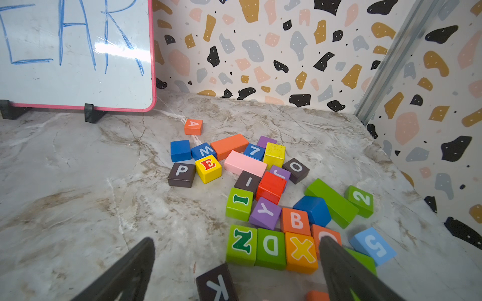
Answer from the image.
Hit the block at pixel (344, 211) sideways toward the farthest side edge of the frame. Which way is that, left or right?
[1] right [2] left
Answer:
[2] left
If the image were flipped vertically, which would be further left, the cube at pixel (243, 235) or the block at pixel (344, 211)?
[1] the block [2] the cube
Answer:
[2] the cube
